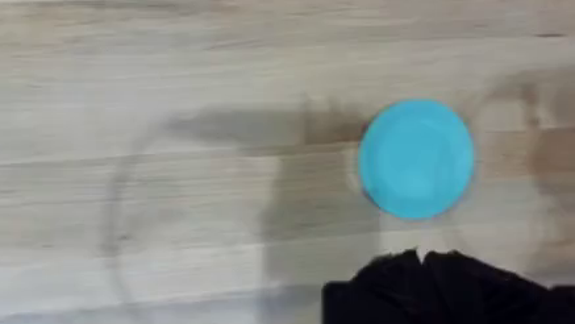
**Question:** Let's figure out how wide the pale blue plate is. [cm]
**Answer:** 11.5 cm

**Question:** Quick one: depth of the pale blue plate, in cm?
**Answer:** 46.9 cm

